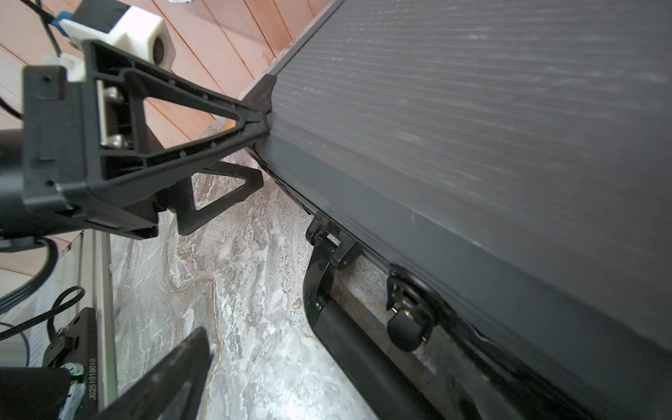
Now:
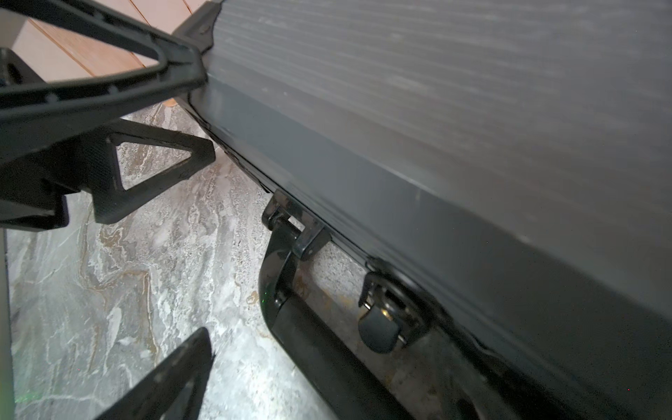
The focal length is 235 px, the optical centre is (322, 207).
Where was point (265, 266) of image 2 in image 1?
[307, 276]
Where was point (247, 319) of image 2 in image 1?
[293, 321]
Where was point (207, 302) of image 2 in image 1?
[261, 306]
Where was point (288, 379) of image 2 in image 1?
[328, 374]
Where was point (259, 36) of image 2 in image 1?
[304, 99]
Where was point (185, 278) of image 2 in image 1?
[243, 286]
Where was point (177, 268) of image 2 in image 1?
[237, 277]
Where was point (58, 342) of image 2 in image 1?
[148, 334]
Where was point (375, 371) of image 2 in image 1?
[404, 371]
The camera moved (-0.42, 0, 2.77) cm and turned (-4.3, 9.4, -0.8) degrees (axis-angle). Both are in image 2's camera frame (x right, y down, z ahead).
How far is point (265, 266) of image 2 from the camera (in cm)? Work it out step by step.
In image 1: (307, 276)
Lens distortion: small
Corrected for the turn = (307, 276) rotated by (4.3, -9.4, 0.8) degrees = (267, 258)
Shift in y = 258 - 266 = -8 px, too small to triangulate
Depth by eye ≈ 13.4 cm
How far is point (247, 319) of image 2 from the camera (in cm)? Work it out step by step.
In image 1: (293, 321)
Lens distortion: small, but non-square pixels can throw off triangulation
Depth by eye ≈ 15.4 cm
